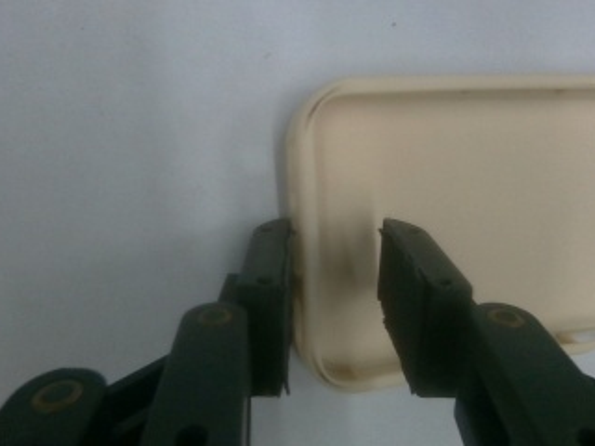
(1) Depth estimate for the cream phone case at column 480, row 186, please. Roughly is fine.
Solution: 12 centimetres
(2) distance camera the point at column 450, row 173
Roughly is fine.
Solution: 12 centimetres
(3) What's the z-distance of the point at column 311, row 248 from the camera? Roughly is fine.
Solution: 11 centimetres
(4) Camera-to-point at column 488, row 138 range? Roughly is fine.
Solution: 12 centimetres
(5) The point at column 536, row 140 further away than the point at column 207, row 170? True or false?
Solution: true
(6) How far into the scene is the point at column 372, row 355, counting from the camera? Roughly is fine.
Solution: 12 centimetres
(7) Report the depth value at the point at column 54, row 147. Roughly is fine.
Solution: 10 centimetres
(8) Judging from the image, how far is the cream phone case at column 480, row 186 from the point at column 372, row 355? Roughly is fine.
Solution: 6 centimetres
